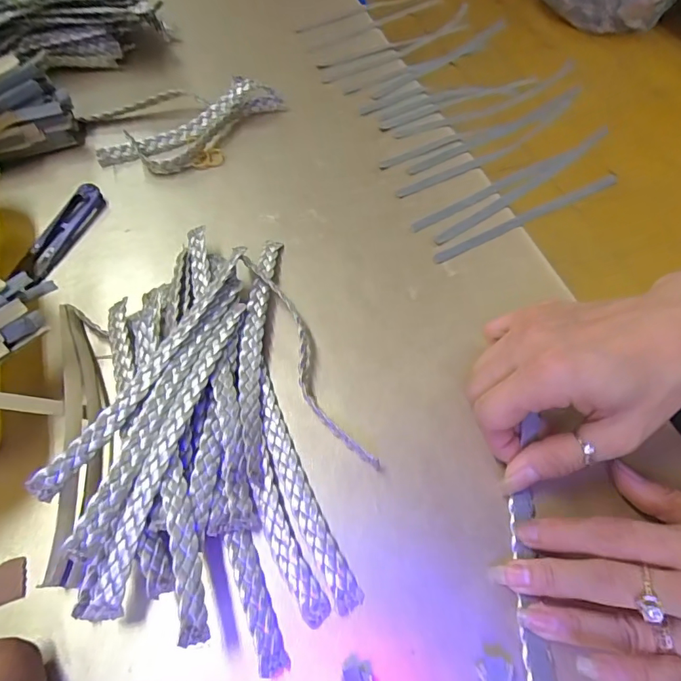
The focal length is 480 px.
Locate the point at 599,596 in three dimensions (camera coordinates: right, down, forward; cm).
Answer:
(11.0, 10.8, 20.1)

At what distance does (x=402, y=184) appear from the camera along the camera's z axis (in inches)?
14.54

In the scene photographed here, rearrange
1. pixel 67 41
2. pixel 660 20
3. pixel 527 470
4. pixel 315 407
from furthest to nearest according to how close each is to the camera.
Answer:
pixel 660 20 → pixel 67 41 → pixel 315 407 → pixel 527 470

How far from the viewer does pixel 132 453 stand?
23.6 cm

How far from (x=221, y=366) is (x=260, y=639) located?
13.8 centimetres

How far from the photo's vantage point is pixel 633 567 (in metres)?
0.200

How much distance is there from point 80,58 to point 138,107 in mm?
95

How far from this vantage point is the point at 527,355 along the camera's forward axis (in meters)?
0.230

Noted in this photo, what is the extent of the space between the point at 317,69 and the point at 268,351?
0.994 feet

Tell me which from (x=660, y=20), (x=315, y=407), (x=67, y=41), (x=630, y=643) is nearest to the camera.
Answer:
(x=630, y=643)

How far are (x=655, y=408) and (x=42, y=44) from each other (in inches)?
21.77

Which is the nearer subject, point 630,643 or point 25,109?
point 630,643

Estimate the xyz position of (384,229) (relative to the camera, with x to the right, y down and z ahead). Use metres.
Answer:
(0.033, -0.082, 0.350)

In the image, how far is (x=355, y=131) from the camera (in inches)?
15.99

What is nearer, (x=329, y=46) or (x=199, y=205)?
(x=199, y=205)

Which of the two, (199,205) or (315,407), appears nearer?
(315,407)

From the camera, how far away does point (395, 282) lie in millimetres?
324

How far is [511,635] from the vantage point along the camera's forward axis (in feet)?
0.720

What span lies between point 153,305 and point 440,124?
28.0 centimetres

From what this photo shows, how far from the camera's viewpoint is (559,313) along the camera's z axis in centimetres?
24.4

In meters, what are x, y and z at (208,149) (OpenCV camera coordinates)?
(-0.107, -0.156, 0.388)

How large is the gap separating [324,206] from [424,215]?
0.075 meters

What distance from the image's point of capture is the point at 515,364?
235 mm
